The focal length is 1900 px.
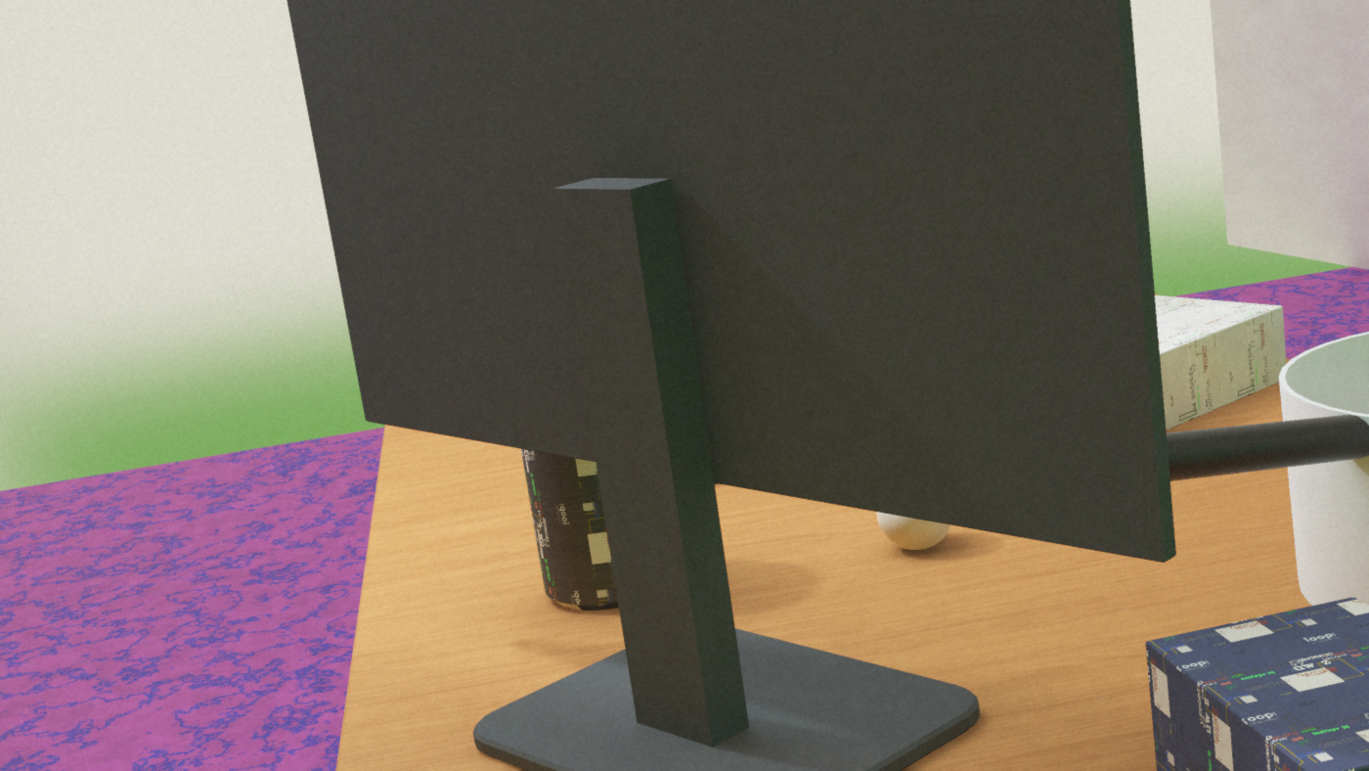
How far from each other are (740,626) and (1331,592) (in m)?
0.320

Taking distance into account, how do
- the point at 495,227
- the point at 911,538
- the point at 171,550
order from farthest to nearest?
the point at 171,550 > the point at 911,538 > the point at 495,227

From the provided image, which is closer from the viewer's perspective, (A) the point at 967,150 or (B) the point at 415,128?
(A) the point at 967,150

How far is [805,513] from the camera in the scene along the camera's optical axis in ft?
4.139

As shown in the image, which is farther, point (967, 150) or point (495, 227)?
point (495, 227)

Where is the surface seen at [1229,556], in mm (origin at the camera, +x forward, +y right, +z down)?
(1078, 310, 97)

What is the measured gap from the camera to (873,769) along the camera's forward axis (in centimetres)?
86.0

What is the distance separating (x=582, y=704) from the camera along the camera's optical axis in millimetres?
977

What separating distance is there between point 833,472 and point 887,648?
21.8 centimetres

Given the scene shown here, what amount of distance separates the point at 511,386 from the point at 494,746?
18.5 cm

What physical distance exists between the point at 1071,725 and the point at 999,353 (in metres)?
0.238

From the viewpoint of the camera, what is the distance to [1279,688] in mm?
751

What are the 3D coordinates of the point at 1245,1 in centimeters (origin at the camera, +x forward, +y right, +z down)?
(603.6, 178.6, -122.2)

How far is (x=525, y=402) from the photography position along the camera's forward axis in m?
0.988

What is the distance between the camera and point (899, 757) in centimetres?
87.0

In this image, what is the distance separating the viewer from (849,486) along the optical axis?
2.713ft

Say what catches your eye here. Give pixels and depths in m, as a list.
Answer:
- monitor (753, 309): 0.842 m

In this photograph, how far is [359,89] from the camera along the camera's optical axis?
3.361 ft
